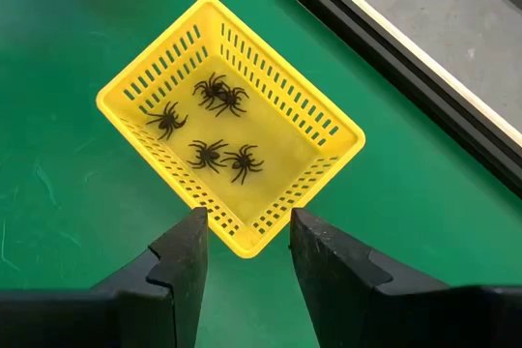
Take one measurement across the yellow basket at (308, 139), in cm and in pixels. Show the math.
True size: about 15.1 cm
Edges: (151, 44), (308, 201)
Apparent size = sqrt((308 - 151)^2 + (201 - 44)^2) = 222 px
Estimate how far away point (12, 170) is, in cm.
27.3
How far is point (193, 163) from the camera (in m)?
0.258
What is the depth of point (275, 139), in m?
0.260
